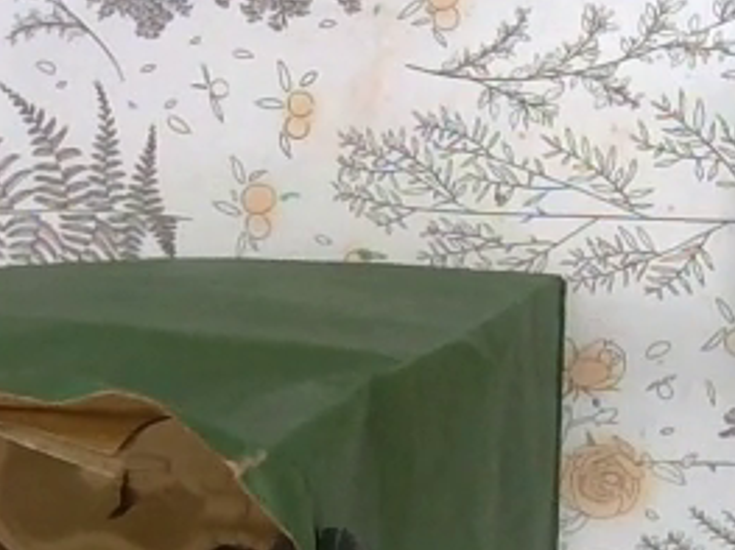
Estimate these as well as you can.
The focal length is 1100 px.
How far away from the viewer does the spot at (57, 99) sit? 0.426 m.
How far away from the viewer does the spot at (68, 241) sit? 0.430 m.
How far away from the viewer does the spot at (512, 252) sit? 0.379 m.
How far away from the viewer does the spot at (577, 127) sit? 0.369 m.
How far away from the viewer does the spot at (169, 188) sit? 0.415 m.
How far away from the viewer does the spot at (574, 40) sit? 0.368 m.
